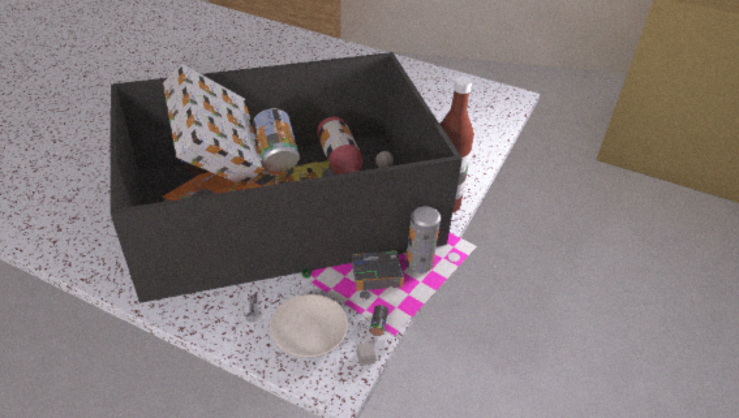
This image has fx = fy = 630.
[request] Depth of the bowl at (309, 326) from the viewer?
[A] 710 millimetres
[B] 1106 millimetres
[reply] B
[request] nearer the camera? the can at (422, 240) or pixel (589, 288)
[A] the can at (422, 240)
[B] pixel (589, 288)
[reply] A
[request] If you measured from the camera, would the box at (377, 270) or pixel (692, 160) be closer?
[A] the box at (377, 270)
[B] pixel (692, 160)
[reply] A
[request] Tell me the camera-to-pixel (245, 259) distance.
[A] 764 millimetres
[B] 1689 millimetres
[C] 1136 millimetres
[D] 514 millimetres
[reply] C
